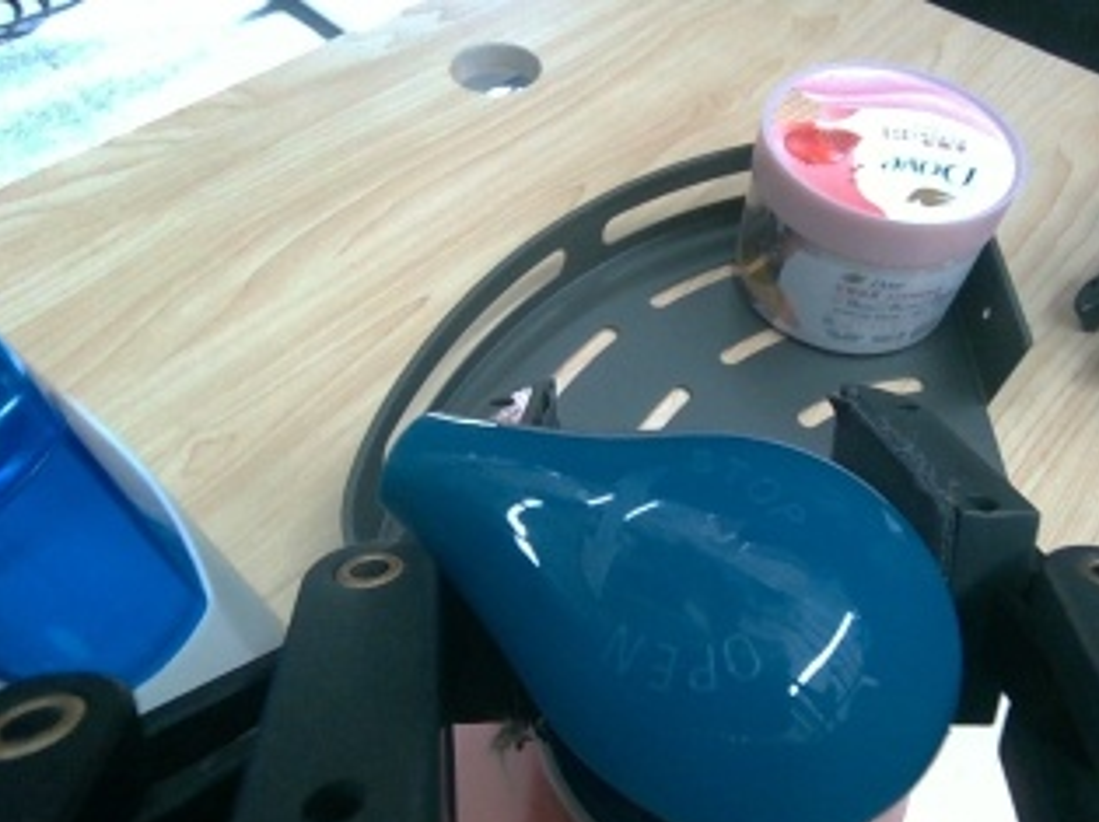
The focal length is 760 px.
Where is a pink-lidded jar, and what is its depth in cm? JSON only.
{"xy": [887, 166], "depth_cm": 26.6}
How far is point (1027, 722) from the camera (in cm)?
7.2
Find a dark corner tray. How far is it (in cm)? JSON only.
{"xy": [579, 288], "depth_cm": 31.7}
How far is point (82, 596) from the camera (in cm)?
9.2
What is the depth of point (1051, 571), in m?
0.071
